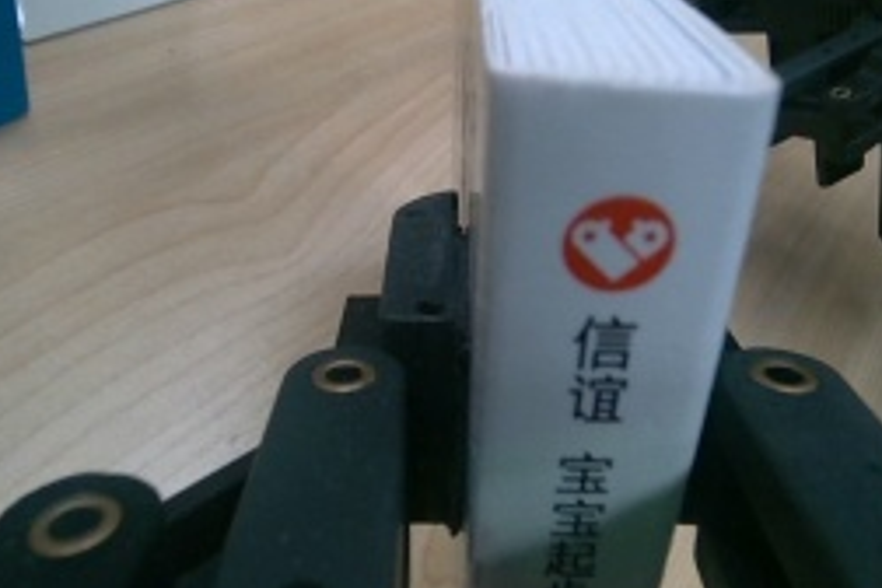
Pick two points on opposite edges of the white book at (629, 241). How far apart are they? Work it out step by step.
True size: about 1.9 cm
Endpoints: (474, 244), (743, 240)
Size in pixels = sqrt((743 - 474)^2 + (244 - 240)^2) = 269 px
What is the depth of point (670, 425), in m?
0.061
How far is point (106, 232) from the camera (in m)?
0.221
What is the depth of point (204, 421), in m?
0.195
